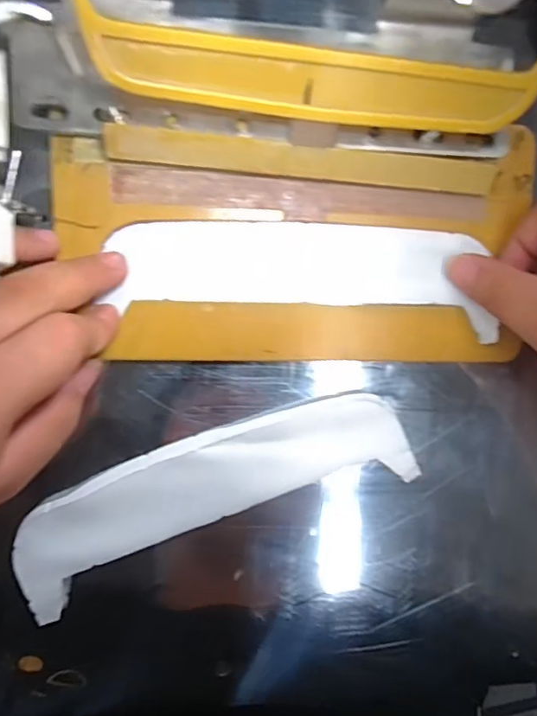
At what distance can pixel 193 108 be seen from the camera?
0.23 metres

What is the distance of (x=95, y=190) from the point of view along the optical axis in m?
0.25

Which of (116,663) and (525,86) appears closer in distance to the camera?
(525,86)

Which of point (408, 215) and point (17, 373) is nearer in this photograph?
point (17, 373)

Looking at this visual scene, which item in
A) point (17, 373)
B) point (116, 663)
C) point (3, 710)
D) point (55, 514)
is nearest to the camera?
point (17, 373)

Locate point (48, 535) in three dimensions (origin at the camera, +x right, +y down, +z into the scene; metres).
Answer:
(-0.101, 0.083, 0.256)

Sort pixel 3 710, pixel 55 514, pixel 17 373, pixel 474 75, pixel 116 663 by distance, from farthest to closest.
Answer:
pixel 116 663 → pixel 3 710 → pixel 55 514 → pixel 474 75 → pixel 17 373

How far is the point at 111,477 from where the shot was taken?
0.26 meters

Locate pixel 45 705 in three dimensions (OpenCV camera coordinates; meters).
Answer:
(-0.136, 0.214, 0.336)

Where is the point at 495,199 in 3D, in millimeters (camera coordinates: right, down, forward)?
(113, -79, 258)

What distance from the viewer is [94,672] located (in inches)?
14.27

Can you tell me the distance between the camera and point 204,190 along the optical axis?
25.4 centimetres

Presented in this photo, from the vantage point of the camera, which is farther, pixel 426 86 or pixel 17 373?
pixel 426 86

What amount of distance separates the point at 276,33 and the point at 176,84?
0.188ft

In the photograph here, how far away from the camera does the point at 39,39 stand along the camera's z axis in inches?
8.90

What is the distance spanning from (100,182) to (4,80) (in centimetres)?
8.8

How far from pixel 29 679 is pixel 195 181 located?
339 mm

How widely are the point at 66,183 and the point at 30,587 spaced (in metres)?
0.19

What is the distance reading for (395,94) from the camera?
229 millimetres

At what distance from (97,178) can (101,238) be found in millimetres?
26

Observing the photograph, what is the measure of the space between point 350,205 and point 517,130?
9.0cm

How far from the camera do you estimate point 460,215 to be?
259 mm

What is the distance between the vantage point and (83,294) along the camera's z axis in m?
0.23
